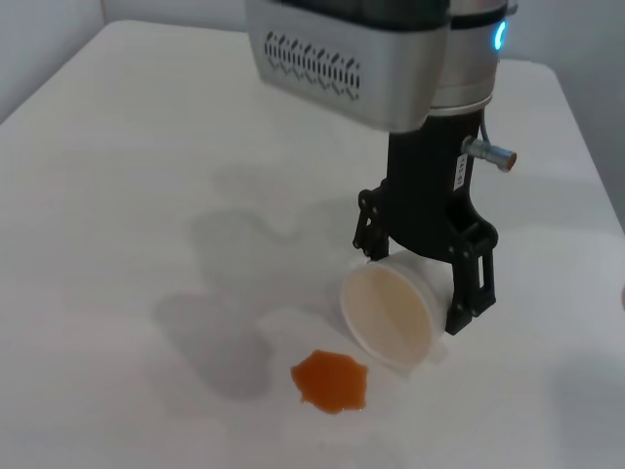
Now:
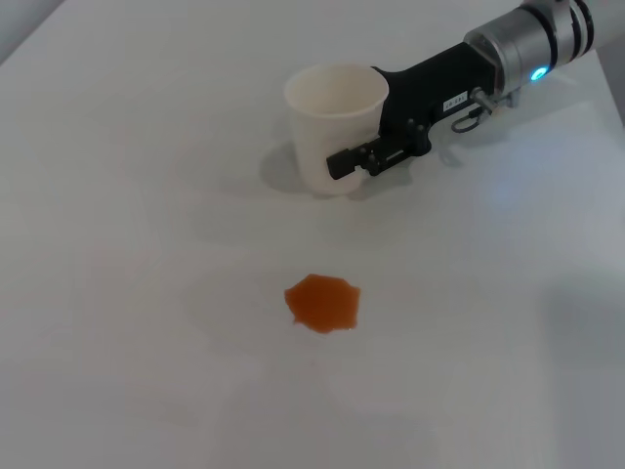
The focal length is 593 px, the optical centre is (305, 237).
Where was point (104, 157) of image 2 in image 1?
[103, 226]
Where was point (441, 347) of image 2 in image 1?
[453, 429]
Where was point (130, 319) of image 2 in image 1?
[131, 396]
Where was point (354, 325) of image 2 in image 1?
[363, 405]
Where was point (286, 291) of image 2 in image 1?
[292, 368]
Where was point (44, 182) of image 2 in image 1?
[41, 250]
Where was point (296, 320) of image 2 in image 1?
[303, 399]
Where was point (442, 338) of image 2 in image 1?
[453, 420]
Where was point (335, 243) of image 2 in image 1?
[340, 318]
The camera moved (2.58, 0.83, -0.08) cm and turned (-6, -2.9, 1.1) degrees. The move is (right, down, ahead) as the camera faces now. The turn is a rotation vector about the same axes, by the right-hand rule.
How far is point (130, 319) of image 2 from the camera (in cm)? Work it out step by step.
Same point in image 1: (131, 396)
Lens distortion: small
With the camera's turn undone = (131, 396) rotated by (6, 2.9, -1.1) degrees = (169, 332)
Disparity in x = 169 − 130 = 39 px
Pixels from centre = 169 − 305 = -136 px
Depth = (focal length × move right − pixels from centre × move ahead) / disparity = (593 × 2.58 − (-136) × (-0.08)) / 39 = (1529.94 − 10.88) / 39 = 1519.06 / 39 = 39.0 cm
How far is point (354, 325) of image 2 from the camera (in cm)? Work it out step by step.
Same point in image 1: (363, 405)
Lens distortion: small
With the camera's turn undone = (363, 405) rotated by (6, 2.9, -1.1) degrees = (394, 339)
Disparity in x = 394 − 354 = 40 px
Pixels from centre = 394 − 305 = 89 px
Depth = (focal length × move right − pixels from centre × move ahead) / disparity = (593 × 2.58 − 89 × (-0.08)) / 40 = (1529.94 − (-7.12)) / 40 = 1537.06 / 40 = 38.4 cm
